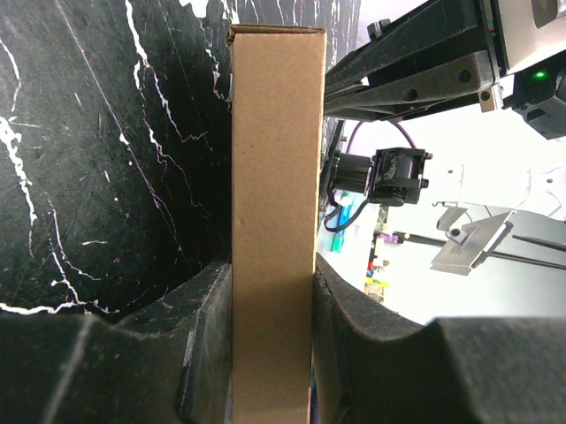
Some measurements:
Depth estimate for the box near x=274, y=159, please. About 0.110 m.
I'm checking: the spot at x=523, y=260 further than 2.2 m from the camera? Yes.
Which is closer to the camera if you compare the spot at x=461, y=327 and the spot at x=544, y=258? The spot at x=461, y=327.
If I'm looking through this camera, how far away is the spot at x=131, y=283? About 0.121 m.
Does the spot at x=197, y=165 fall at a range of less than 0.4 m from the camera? Yes.
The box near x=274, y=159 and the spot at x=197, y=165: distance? About 0.053 m.
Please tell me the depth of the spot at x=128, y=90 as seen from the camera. About 0.102 m.
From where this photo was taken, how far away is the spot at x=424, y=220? About 3.431 m.
